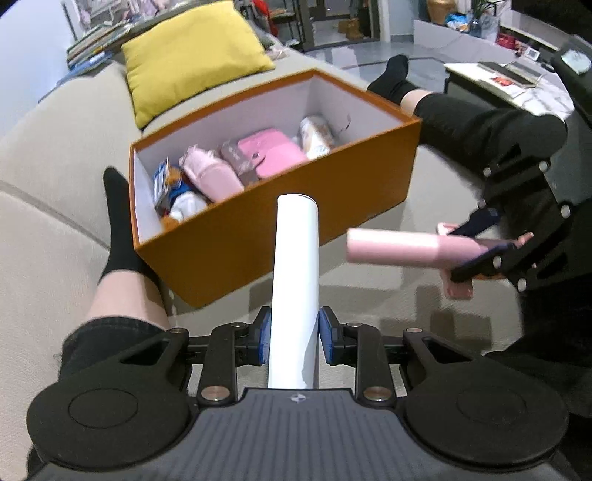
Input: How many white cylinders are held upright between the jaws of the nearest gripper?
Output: There is one white cylinder between the jaws.
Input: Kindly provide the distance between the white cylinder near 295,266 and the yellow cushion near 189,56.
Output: 80.0 centimeters
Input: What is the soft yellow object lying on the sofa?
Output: A cushion
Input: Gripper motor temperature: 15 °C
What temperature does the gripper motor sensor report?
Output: The gripper motor sensor reports 15 °C.
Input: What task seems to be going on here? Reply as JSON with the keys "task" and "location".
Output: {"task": "handling small items with grippers beside an open box", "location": "sofa"}
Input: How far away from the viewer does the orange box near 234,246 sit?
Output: 25.1 centimeters
